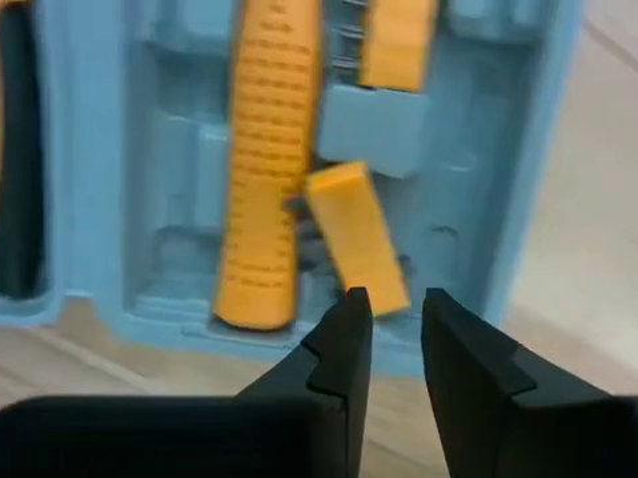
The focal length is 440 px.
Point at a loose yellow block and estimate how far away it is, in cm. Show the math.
Position in the image: (357, 239)
Edges: (331, 166), (381, 315)
Apparent size = √((381 - 331)² + (315 - 166)²) = 157 px
Real size ≈ 4.9 cm
Depth = focal length · real size / apparent size = 440 · 4.9 / 157 = 13.7 cm
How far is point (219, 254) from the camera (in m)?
0.136
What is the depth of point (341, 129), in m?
0.121
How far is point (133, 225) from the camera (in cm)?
12.9
